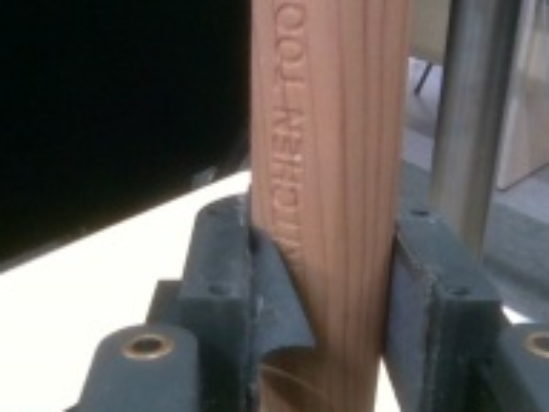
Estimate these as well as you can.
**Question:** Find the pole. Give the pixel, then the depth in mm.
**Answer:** (484,61), 168 millimeters

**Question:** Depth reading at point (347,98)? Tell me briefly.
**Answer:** It's roughly 83 millimeters from the lens.

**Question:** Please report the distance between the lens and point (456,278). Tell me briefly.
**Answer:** 81 millimeters from the camera.

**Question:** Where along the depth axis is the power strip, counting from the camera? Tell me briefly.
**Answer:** No power strip in view, so I can't say.

